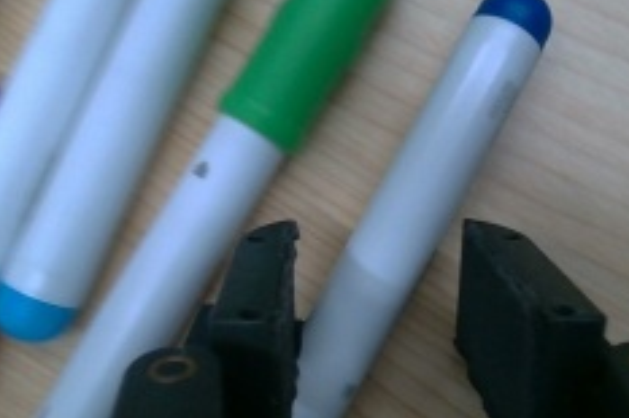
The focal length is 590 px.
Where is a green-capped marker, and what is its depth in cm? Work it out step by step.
Position in the image: (311, 44)
Edges: (285, 4), (358, 51)
Apparent size = √((358 − 285)² + (51 − 4)²) = 87 px
Physical size ≈ 1.6 cm
Depth = focal length × physical size ÷ apparent size = 590 × 1.6 ÷ 87 = 10.9 cm
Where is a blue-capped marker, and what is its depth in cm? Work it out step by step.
Position in the image: (414, 203)
Edges: (347, 250), (414, 285)
Apparent size = √((414 − 347)² + (285 − 250)²) = 76 px
Physical size ≈ 1.4 cm
Depth = focal length × physical size ÷ apparent size = 590 × 1.4 ÷ 76 = 10.9 cm
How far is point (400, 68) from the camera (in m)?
0.119
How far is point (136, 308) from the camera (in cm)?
10.6
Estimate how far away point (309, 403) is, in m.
0.102
